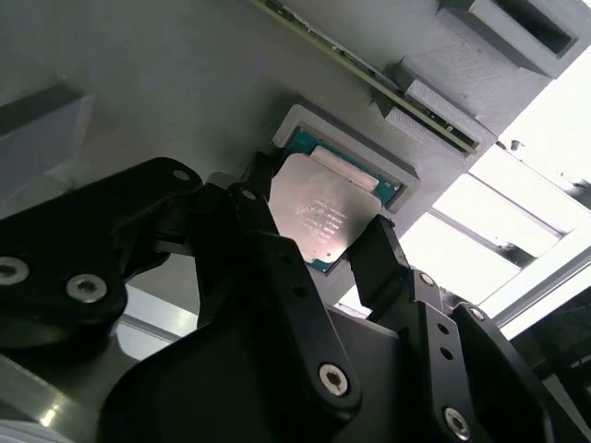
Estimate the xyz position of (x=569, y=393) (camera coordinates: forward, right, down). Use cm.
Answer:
(102.7, 78.1, 49.5)

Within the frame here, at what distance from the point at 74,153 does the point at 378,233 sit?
13.1 cm

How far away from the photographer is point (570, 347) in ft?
4.31

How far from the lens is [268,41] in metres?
0.13

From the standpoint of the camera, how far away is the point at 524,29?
0.10 meters

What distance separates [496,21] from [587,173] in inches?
3.80

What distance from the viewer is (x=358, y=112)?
139 mm

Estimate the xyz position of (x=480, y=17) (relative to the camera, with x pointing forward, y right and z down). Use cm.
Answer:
(9.9, 5.1, -5.5)

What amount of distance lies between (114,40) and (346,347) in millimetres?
130

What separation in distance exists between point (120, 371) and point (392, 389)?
5.3 centimetres

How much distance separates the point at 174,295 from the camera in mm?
199

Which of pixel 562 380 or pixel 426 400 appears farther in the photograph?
pixel 562 380

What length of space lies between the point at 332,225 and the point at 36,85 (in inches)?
5.08

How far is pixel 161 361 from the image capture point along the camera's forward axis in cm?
6.1

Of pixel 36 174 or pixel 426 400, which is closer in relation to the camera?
pixel 426 400

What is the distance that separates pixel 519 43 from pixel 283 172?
83 millimetres

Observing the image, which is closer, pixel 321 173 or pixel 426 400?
pixel 426 400

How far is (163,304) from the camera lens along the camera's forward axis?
8.28 inches

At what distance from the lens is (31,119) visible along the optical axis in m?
0.12

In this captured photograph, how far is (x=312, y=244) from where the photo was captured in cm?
15.5

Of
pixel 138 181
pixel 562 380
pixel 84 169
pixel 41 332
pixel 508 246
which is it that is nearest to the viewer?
pixel 41 332

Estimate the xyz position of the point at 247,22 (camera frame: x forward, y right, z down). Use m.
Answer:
(0.125, -0.016, -0.068)

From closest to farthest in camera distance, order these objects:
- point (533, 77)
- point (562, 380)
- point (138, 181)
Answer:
point (138, 181) → point (533, 77) → point (562, 380)
